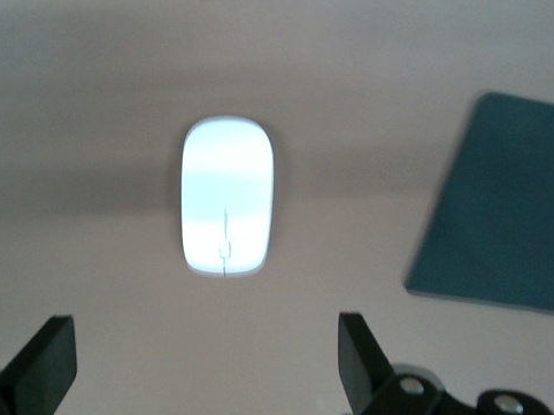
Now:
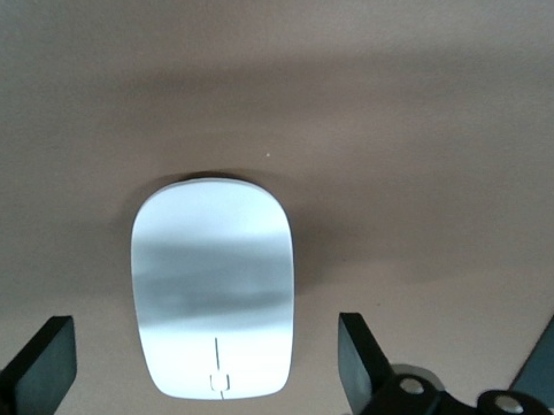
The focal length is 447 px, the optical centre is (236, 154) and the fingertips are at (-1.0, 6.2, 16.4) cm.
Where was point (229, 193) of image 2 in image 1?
[239, 128]
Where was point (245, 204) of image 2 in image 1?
[248, 137]
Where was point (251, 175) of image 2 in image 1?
[251, 121]
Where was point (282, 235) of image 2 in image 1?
[267, 160]
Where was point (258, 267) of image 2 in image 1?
[253, 177]
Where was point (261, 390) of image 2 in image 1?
[249, 262]
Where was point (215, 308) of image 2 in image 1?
[227, 201]
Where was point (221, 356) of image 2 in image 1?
[227, 228]
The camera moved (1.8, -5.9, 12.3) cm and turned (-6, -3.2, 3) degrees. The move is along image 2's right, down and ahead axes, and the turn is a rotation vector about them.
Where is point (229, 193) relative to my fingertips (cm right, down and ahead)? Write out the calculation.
Match in image 1: (239, 128)
Lens distortion: small
Corrected for the turn = (239, 128) rotated by (6, 3.2, -3) degrees = (262, 80)
Parallax in y = 80 - 193 = -113 px
Pixels from centre = 80 - 154 = -74 px
Depth = (focal length * move down - pixels from centre * move ahead) / parallax = (447 * (-5.9) - (-74) * 12.3) / (-113) = (-2637.3 - (-910.2)) / (-113) = -1727.1 / (-113) = 15.3 cm
Right of the camera = (x - centre x) * depth / focal length = (229 - 236) * 15.3 / 447 = -0.2 cm
Down from the camera = (y - centre y) * depth / focal length = (193 - 154) * 15.3 / 447 = 1.3 cm
From the fingertips = (right, down, depth) - fingertips = (-0.2, 1.3, 15.3) - (-1.0, 6.2, 16.4) = (0.8, -4.9, -1.1) cm
Between the fingers? no
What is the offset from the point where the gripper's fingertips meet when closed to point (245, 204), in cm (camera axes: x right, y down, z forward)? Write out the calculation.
Match in image 1: (248, 137)
Lens distortion: small
Corrected for the turn = (248, 137) rotated by (6, 3.2, -3) degrees = (271, 88)
Parallax in y = 88 - 204 = -116 px
Pixels from centre = 88 - 154 = -66 px
Depth = (focal length * move down - pixels from centre * move ahead) / parallax = (447 * (-5.9) - (-66) * 12.3) / (-116) = (-2637.3 - (-811.8)) / (-116) = -1825.5 / (-116) = 15.7 cm
Right of the camera = (x - centre x) * depth / focal length = (245 - 236) * 15.7 / 447 = 0.3 cm
Down from the camera = (y - centre y) * depth / focal length = (204 - 154) * 15.7 / 447 = 1.8 cm
From the fingertips = (right, down, depth) - fingertips = (0.3, 1.8, 15.7) - (-1.0, 6.2, 16.4) = (1.3, -4.4, -0.7) cm
Between the fingers? no
